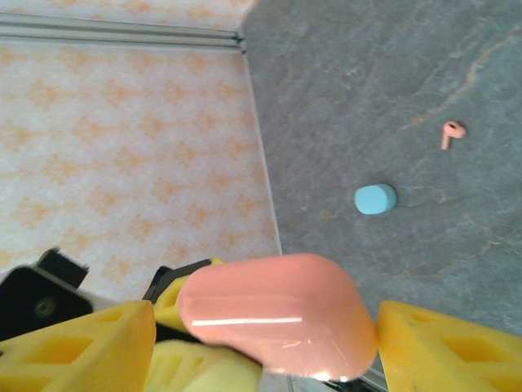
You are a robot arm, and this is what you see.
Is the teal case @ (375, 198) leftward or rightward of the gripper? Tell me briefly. In this image, the teal case @ (375, 198) sits on the gripper's right.
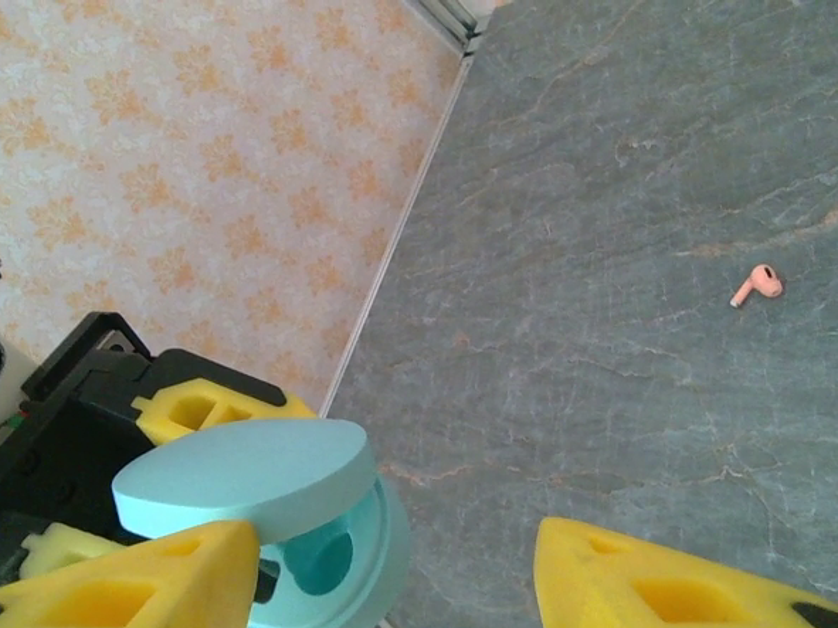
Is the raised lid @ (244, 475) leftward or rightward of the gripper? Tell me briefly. In this image, the raised lid @ (244, 475) sits on the gripper's left.
